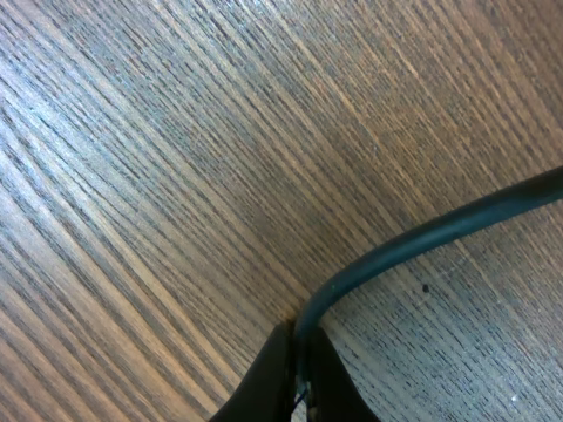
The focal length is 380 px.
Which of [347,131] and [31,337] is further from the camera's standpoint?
[31,337]

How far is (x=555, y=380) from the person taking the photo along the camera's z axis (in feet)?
0.312

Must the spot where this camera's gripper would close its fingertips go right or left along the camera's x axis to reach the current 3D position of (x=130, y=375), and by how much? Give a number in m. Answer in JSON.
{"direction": "left", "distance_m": 0.046}

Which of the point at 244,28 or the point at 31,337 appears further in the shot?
the point at 31,337

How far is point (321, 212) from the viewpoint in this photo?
89 millimetres

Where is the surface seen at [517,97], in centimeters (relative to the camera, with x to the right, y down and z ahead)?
(5.1, -2.4, 7.8)

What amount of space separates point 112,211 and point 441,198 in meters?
0.078

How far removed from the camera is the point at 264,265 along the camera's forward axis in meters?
0.093

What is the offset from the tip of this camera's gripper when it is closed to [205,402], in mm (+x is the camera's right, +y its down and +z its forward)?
(-25, 19, 11)

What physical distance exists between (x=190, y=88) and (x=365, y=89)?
38 millimetres

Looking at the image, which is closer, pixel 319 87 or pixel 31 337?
pixel 319 87

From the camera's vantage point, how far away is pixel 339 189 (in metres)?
0.087

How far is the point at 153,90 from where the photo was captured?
3.34 inches

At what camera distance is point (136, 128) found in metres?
0.087

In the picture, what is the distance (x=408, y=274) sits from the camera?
91 millimetres

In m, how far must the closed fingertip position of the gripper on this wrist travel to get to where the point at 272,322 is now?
0.009

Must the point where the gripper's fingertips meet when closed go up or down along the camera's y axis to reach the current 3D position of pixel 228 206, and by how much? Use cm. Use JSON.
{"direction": "up", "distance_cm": 3.5}

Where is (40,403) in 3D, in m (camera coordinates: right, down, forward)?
(-0.068, 0.055, 0.110)

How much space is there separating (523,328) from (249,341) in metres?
0.070

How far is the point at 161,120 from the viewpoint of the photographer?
0.086 m

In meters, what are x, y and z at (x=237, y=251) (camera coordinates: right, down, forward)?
(-0.010, 0.010, 0.093)

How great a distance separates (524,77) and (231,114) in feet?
0.208

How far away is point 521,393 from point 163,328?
0.096m

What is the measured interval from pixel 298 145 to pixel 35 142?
0.060 m

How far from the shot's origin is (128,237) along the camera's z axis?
95mm
